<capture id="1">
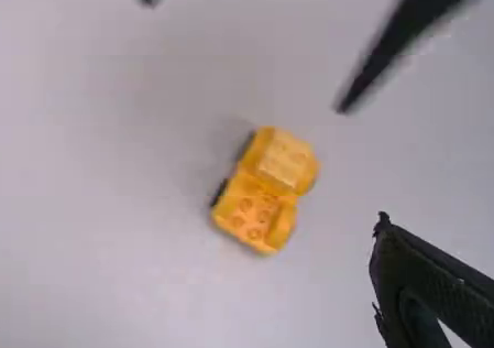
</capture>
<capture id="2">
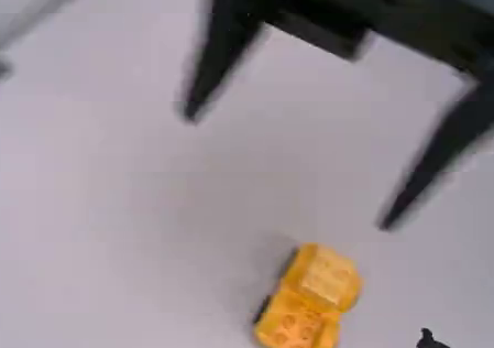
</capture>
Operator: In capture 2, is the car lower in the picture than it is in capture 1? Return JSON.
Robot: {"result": "yes"}
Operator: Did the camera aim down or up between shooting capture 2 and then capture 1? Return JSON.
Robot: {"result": "down"}
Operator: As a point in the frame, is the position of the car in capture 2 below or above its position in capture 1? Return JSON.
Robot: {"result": "below"}
